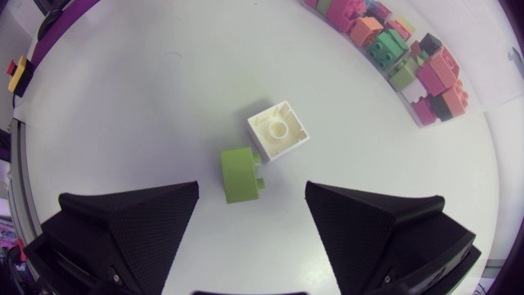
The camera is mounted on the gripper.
- Looking at the picture, what's the actual width of the lime-green brick at pixel column 239, row 160, in centimeters? Roughly is fine. Just the number.
= 2
- I'd like the distance from the camera to the lime-green brick at pixel column 239, row 160. Report lengths in centimeters. Roughly is fine. Just the number.
= 11
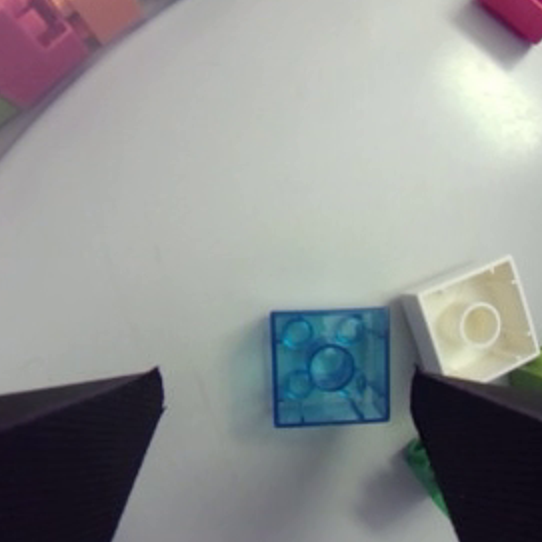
- Looking at the picture, what's the actual width of the translucent blue brick at pixel column 329, row 341, in centimeters? Roughly is fine. Just the number.
= 3
- I'd like the distance from the camera to the translucent blue brick at pixel column 329, row 341. Report lengths in centimeters. Roughly is fine. Just the number.
= 12
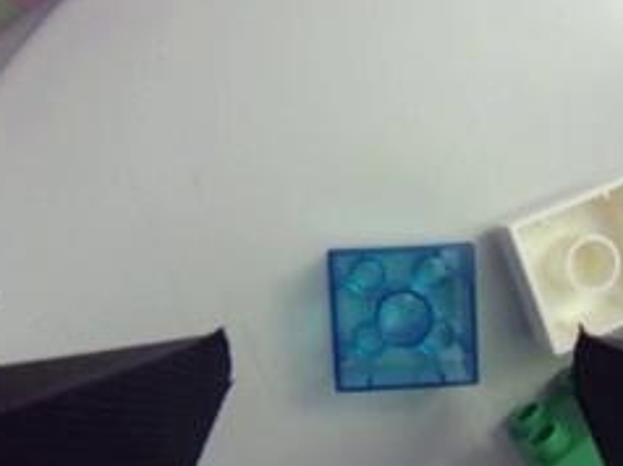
- Looking at the picture, what's the actual width of the translucent blue square brick at pixel column 404, row 289, in centimeters? Roughly is fine. Just the number.
= 3
- I'd like the distance from the camera to the translucent blue square brick at pixel column 404, row 289. Report lengths in centimeters. Roughly is fine. Just the number.
= 12
